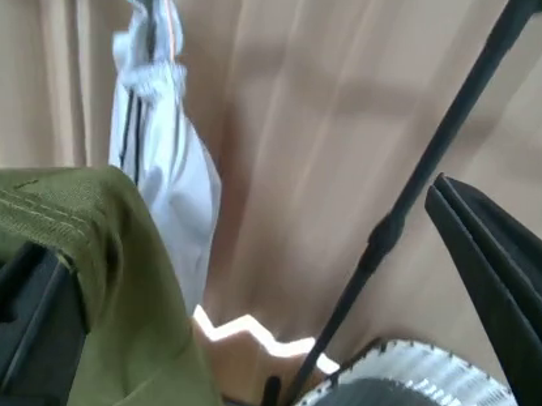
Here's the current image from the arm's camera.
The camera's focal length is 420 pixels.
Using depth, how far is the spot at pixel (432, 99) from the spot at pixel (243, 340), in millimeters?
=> 832
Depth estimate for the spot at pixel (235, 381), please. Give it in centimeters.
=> 114.6
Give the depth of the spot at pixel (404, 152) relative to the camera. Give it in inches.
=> 33.4
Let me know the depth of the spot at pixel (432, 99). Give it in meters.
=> 0.777
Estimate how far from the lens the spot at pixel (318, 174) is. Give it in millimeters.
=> 893
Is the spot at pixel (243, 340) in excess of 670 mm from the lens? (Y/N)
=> Y
